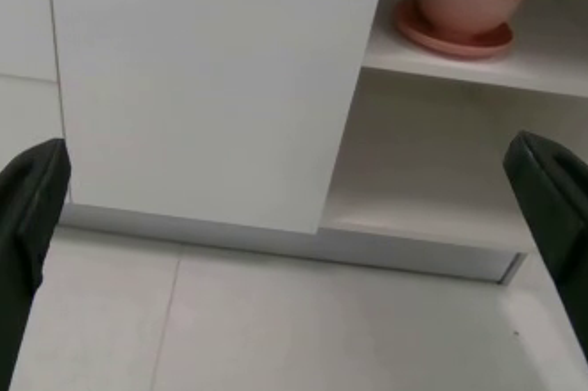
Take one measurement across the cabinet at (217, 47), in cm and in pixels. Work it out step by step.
Physical size ≈ 38.3 cm
Edge pixels: (57, 47), (365, 47)
Size in the image = 365 - 57 = 308 px
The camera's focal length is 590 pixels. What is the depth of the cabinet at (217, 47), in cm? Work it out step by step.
Depth = focal length * physical size / size in the image = 590 * 38.3 / 308 = 73.4 cm
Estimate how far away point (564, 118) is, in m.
0.891
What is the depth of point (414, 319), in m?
0.934
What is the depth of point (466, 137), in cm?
109.1
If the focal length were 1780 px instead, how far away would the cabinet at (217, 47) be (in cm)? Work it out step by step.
Depth = focal length * physical size / size in the image = 1780 * 38.3 / 308 = 221.3 cm
